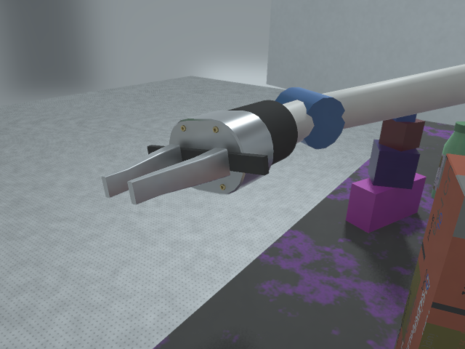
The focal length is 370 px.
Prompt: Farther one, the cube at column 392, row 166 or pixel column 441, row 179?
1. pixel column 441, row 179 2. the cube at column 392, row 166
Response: 2

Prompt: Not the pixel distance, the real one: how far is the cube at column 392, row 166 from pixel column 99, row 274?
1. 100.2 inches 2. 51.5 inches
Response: 2

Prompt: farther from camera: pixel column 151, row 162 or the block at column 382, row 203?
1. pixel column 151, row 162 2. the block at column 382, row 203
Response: 2

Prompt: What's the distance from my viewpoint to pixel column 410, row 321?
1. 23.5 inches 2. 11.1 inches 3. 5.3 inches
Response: 2

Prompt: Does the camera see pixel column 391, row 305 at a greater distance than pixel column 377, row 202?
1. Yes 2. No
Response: 2

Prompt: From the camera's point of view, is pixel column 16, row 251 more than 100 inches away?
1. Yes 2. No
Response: 2

